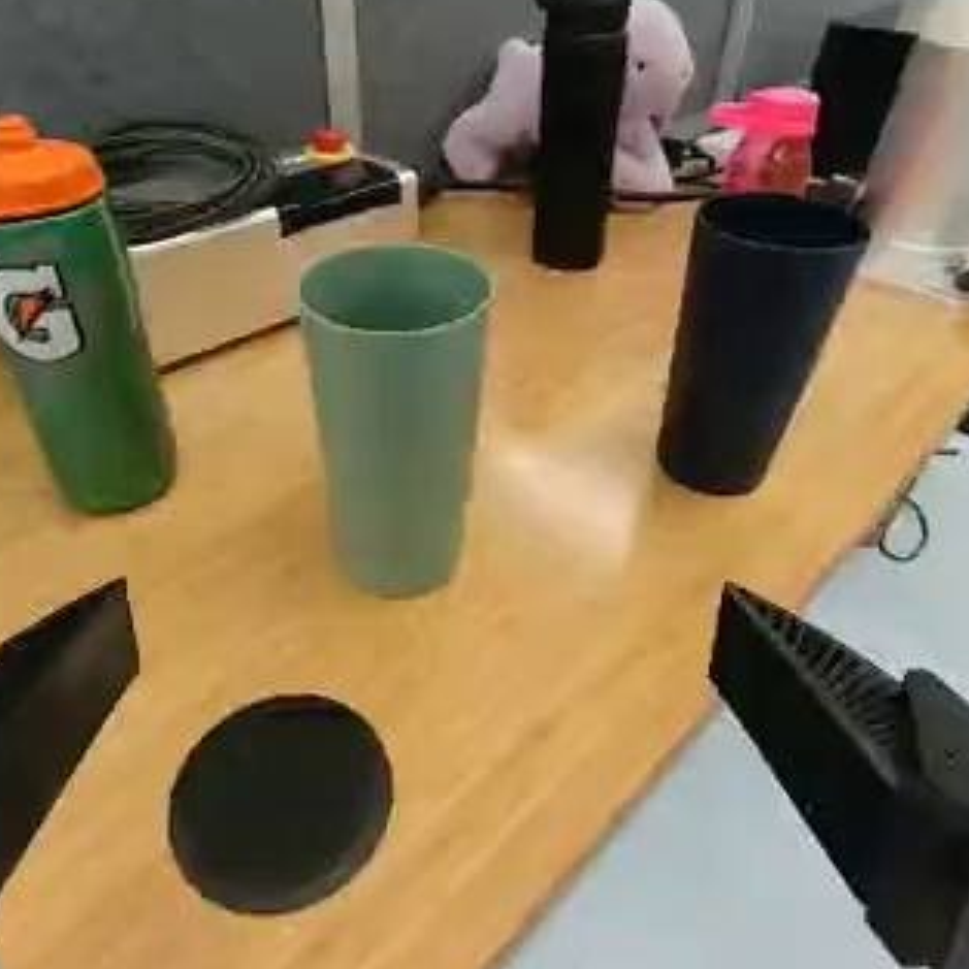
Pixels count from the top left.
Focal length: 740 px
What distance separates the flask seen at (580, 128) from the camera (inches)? About 25.5 in
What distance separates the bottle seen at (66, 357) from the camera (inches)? About 14.8 in
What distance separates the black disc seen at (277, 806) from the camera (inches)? About 11.9 in
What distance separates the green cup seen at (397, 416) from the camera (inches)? About 12.5 in
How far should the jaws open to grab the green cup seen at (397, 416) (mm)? About 73 mm
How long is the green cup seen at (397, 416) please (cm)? About 18.1 cm
